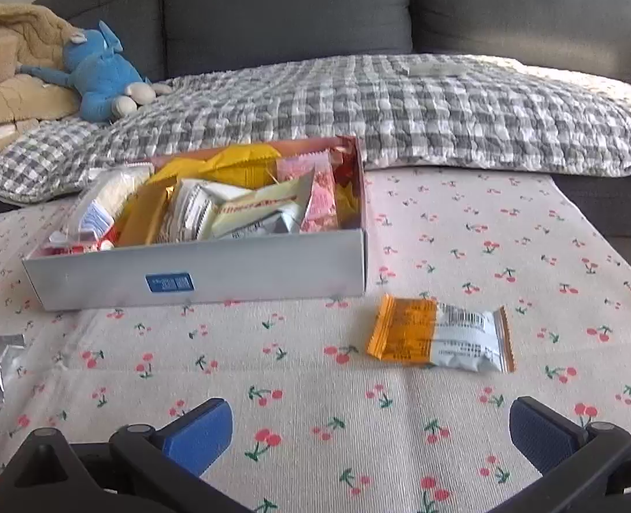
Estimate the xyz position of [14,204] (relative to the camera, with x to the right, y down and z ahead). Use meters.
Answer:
(-0.448, -0.089, 0.521)

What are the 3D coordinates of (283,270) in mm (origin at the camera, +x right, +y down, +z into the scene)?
(-19, 8, 255)

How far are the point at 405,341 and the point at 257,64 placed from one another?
0.820 meters

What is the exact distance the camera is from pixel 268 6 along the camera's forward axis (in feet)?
2.729

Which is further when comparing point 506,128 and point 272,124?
point 272,124

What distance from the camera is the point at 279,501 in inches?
6.01

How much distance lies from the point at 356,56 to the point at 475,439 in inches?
31.94

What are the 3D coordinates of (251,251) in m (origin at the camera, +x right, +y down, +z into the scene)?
(-0.037, -0.003, 0.250)

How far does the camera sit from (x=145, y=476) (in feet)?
0.225

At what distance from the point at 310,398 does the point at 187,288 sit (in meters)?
0.115

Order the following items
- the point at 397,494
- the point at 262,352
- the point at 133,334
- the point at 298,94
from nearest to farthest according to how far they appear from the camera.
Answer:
the point at 397,494 < the point at 262,352 < the point at 133,334 < the point at 298,94

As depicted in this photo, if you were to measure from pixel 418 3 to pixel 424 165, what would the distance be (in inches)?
24.70

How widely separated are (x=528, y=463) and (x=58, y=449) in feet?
0.559

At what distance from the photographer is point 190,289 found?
0.266 meters

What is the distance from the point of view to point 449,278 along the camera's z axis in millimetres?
270

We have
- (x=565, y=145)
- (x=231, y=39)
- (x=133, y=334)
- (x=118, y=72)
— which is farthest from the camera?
(x=231, y=39)

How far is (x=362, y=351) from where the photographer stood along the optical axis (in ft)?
0.726

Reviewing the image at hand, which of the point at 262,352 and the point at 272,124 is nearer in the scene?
the point at 262,352

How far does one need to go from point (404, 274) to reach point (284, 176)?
11.4 centimetres

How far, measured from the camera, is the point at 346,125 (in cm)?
44.0

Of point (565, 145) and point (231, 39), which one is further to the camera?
point (231, 39)

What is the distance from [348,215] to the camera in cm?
31.4

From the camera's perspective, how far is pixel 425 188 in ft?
1.284
